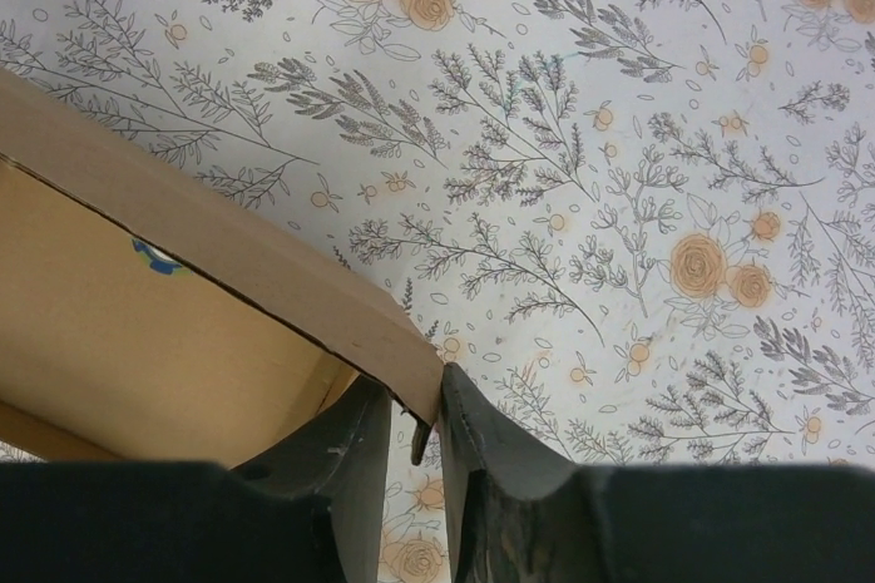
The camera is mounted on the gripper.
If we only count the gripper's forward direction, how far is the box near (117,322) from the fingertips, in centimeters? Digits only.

8.1

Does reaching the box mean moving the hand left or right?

left

